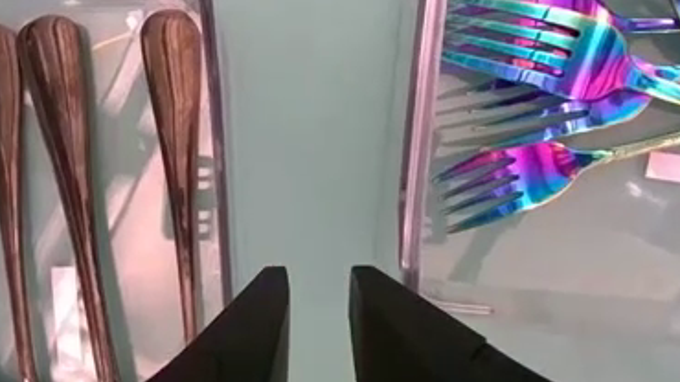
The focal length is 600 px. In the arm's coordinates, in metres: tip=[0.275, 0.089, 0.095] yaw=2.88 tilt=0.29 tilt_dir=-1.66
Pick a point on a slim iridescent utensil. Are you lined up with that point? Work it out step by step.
Slim iridescent utensil: at (506, 180)
Spot straight below the gripper: (306, 222)
Offset right in the image ≈ 0.067 m
Offset up in the image ≈ 0.015 m
Image right, in the arm's axes = (cos(yaw), sin(yaw)) = (cos(2.88), sin(2.88)) = (-0.966, 0.259)
Image up, in the arm's axes = (-sin(yaw), cos(yaw)) = (-0.259, -0.966)
Move = offset right * image right + offset up * image up = 0.067 * (-0.966, 0.259) + 0.015 * (-0.259, -0.966) = (-0.069, 0.003) m
New position = tip + move = (0.275, 0.089) + (-0.069, 0.003) = (0.206, 0.092) m
Length of the move = sqrt((-0.069)^2 + 0.003^2) = 0.069 m
Lined up (within 0.02 m)? 0.069 >= 0.02, so no
